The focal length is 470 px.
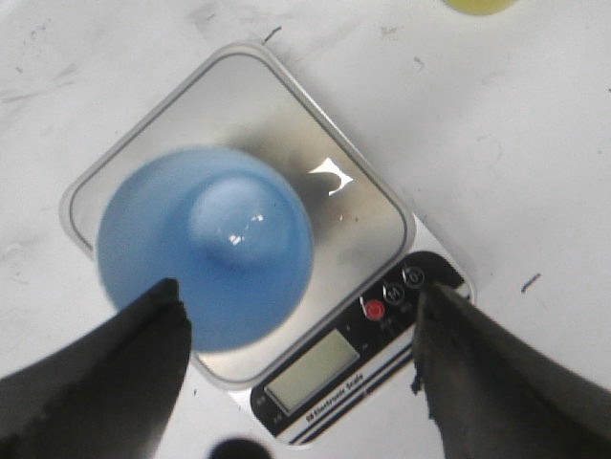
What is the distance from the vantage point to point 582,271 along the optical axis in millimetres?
274

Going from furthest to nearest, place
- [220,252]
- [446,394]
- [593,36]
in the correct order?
1. [593,36]
2. [220,252]
3. [446,394]

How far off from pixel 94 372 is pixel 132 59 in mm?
240

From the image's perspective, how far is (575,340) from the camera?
10.95 inches

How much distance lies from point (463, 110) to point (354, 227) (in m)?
0.10

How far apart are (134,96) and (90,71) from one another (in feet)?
0.10

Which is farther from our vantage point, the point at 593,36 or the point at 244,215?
the point at 593,36

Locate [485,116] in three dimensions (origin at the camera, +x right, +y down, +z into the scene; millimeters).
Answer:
(103, -65, 268)

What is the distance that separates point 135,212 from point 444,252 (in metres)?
0.17

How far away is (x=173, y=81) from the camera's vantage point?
0.27m

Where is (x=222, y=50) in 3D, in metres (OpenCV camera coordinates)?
(-0.042, -0.090, 0.233)

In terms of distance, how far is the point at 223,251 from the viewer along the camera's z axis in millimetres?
236

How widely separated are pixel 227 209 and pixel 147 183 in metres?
0.08

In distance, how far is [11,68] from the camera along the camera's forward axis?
275 mm

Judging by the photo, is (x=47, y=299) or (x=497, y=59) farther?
(x=47, y=299)

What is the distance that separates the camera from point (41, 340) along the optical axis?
0.29 metres

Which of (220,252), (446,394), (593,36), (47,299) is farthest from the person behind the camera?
(47,299)

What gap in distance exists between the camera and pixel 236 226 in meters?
0.24

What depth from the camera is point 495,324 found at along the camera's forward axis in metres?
0.09

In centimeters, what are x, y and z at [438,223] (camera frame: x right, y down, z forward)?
(7.8, -0.4, 27.5)

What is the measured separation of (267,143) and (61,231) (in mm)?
142

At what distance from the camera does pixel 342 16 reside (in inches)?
10.49
